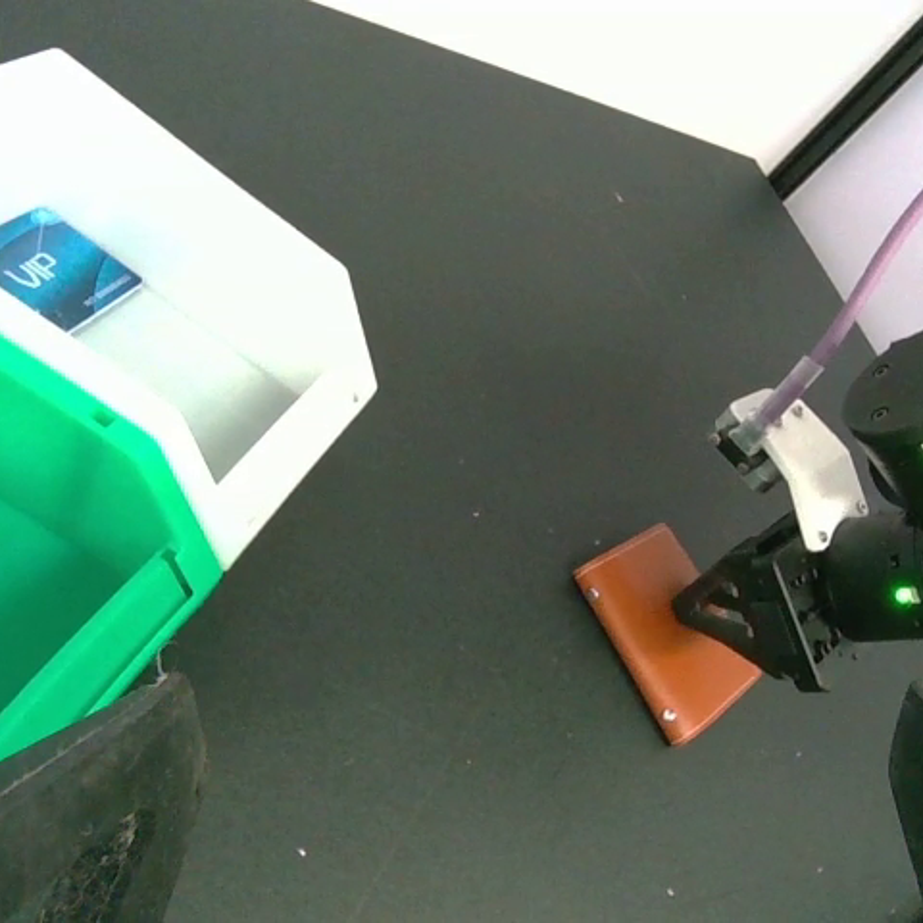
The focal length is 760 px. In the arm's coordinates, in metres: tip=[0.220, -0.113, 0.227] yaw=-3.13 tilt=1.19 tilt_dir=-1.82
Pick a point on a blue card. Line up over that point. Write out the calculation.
Blue card: at (49, 275)
Where the gripper would land: (188, 919)
Offset right in the image ≈ -0.126 m
Offset up in the image ≈ 0.225 m
Image right, in the arm's axes = (cos(yaw), sin(yaw)) = (cos(-3.13), sin(-3.13)) = (-1.000, -0.012)
Image up, in the arm's axes = (-sin(yaw), cos(yaw)) = (0.012, -1.000)
Move = offset right * image right + offset up * image up = -0.126 * (-1.000, -0.012) + 0.225 * (0.012, -1.000) = (0.129, -0.223) m
Target = tip + move = (0.220, -0.113) + (0.129, -0.223) = (0.349, -0.336) m
Distance to move = sqrt(0.129^2 + (-0.223)^2) = 0.258 m
Lined up before moving (within 0.02 m)? 0.258 >= 0.02, so no
